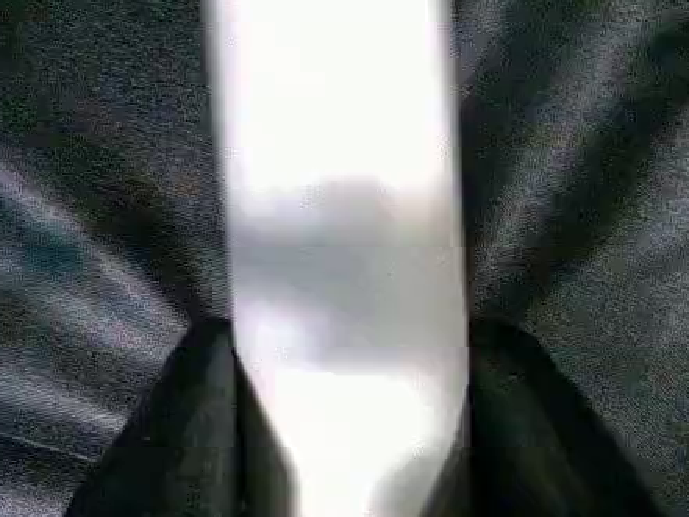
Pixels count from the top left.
Prompt: what's the real distance the spot at pixel <42, 500> to the leg at <338, 236>
In m, please.
Response: 0.065 metres.

Prompt: Need depth of the leg at <338, 236> from the camera. In m, please.
Response: 0.087 metres.

Prompt: How far back from the lens is the spot at pixel <666, 11>? In m, please.
Response: 0.109 metres.

Prompt: From the camera, how far is the spot at pixel <435, 356>? In m, please.
Response: 0.089 metres.

Prompt: Work out how far the spot at pixel <435, 356> is from the spot at pixel <666, 11>. In m, please.
Response: 0.070 metres.

Prompt: What's the distance to the spot at pixel <42, 500> from the camera position? In m, please.
Response: 0.096 metres.

Prompt: How far does the camera sit from the spot at pixel <255, 222>? In m, please.
Response: 0.090 metres.

Prompt: So how far away from us is the spot at pixel <450, 158> in this picture? In m, please.
Response: 0.092 metres.

